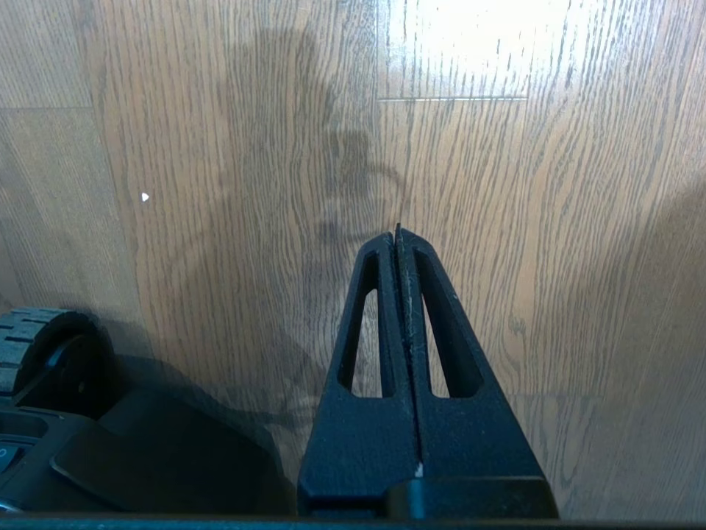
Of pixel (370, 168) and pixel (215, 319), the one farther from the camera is pixel (215, 319).
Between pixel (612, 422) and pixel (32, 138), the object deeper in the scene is pixel (612, 422).
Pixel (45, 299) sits 501 millimeters from the camera.
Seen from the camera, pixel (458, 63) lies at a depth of 388 millimeters.
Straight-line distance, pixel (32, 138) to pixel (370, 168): 312 millimeters.
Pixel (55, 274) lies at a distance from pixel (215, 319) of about 172 millimeters.
